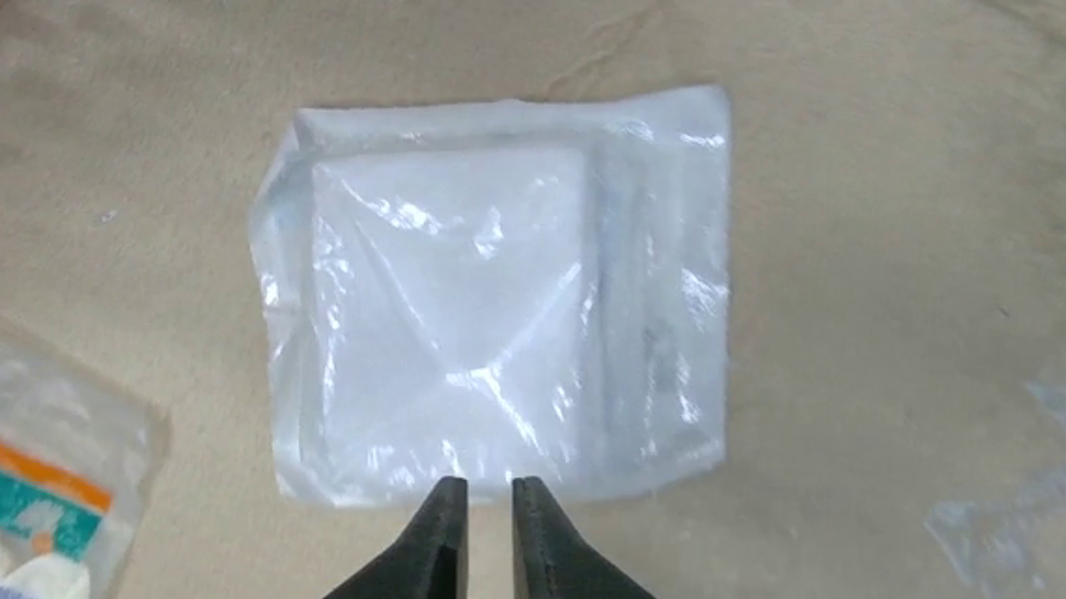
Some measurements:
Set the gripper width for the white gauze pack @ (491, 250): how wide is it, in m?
roughly 0.111 m
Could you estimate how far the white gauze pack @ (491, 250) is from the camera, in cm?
About 17.8 cm.
